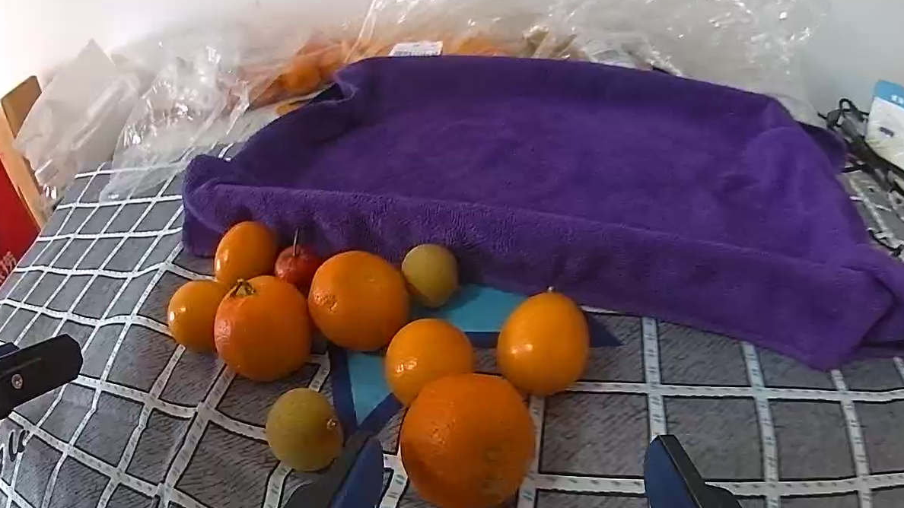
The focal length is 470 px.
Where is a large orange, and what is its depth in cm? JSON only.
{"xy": [467, 428], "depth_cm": 12.4}
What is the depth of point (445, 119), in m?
0.311
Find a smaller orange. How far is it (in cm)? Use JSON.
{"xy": [429, 349], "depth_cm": 15.1}
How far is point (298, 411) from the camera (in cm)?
13.7
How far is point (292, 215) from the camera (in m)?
0.198
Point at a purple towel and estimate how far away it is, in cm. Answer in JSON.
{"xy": [670, 198], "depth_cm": 23.9}
